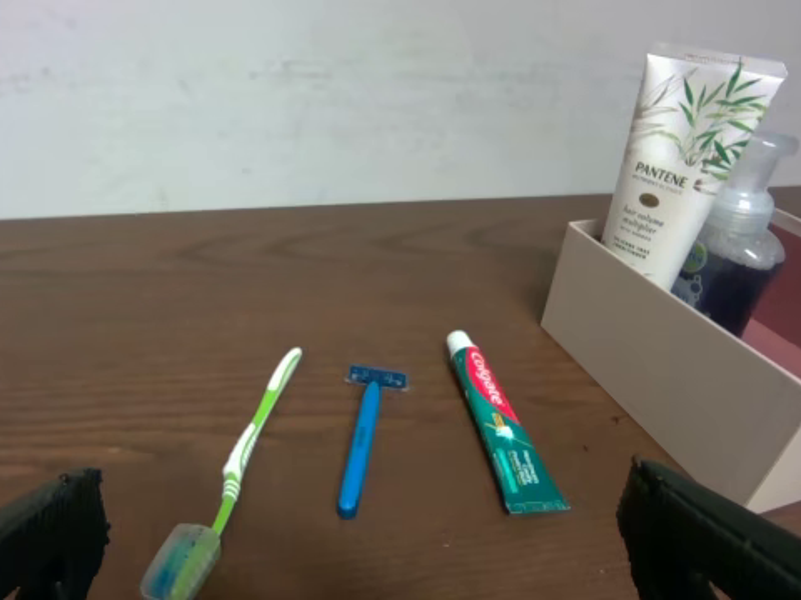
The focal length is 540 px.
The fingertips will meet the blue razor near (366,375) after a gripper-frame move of 1 centimetre to the right, 13 centimetres down and 24 centimetres forward.
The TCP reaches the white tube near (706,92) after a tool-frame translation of 19 centimetres to the right, 5 centimetres up and 24 centimetres forward.
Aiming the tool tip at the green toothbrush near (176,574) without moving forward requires 8 centimetres to the left and 14 centimetres down.
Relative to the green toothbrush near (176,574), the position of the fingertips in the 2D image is higher.
